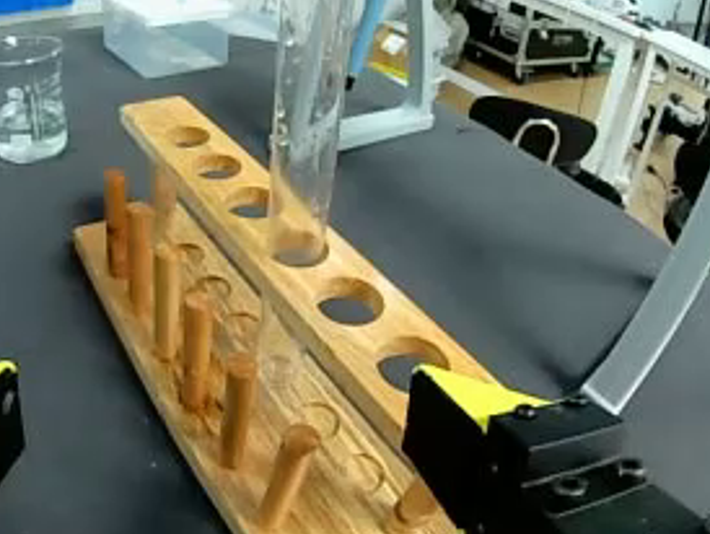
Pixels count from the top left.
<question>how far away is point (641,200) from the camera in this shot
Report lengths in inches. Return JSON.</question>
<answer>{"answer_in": 89.0}</answer>
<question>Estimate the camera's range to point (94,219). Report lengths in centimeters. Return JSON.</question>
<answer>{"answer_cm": 31.0}</answer>
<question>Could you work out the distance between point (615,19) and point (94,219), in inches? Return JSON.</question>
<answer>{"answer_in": 67.0}</answer>
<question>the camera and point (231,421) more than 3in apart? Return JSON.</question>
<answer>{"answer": true}</answer>
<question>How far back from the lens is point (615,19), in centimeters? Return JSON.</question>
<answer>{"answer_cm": 147.3}</answer>
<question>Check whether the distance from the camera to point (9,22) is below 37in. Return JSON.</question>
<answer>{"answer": false}</answer>
